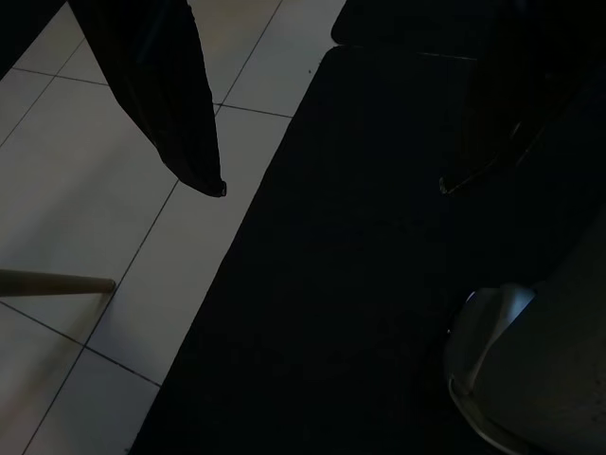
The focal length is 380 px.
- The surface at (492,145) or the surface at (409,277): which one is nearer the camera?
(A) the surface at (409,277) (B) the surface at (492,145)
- B
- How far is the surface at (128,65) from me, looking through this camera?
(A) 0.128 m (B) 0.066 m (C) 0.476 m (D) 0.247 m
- B
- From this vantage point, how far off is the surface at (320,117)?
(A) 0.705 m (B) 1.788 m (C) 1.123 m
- A
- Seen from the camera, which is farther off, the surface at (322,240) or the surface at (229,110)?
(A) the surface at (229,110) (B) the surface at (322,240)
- A
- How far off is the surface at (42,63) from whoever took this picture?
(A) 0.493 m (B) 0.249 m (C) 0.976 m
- C
